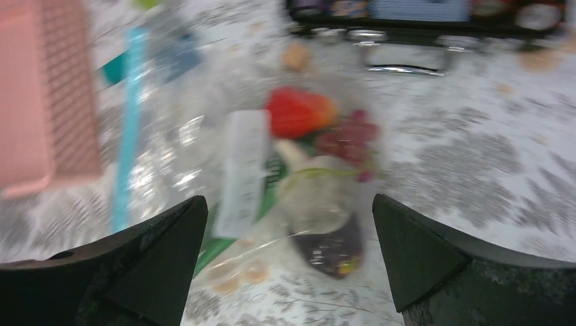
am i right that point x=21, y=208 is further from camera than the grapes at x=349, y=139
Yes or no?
Yes
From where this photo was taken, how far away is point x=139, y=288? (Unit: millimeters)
86 mm
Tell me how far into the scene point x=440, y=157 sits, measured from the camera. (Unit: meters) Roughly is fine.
0.33 m
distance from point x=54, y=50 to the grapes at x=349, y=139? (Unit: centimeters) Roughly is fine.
36 cm
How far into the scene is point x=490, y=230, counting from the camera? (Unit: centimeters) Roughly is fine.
32 cm
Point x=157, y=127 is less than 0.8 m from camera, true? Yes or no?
Yes
